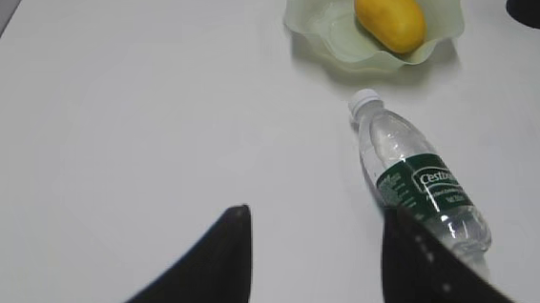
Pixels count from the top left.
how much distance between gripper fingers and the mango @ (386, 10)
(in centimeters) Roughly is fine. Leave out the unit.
44
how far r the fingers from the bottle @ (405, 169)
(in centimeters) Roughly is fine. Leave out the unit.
27
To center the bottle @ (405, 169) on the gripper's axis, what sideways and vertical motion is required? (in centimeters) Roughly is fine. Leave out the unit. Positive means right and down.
[+8, +10]
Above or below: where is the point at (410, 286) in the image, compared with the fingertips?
below
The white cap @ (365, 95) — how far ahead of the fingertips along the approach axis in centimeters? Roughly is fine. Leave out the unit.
32
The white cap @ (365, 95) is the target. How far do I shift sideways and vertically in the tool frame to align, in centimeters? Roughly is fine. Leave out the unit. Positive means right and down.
[+5, +7]
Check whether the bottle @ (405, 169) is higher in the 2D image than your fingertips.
yes
